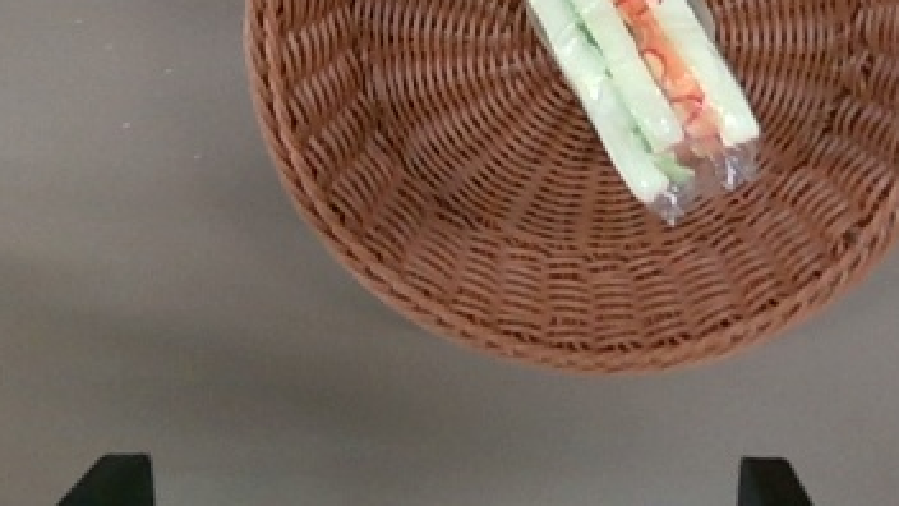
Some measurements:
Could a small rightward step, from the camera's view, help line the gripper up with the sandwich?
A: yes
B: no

A

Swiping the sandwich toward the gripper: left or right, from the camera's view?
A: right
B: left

B

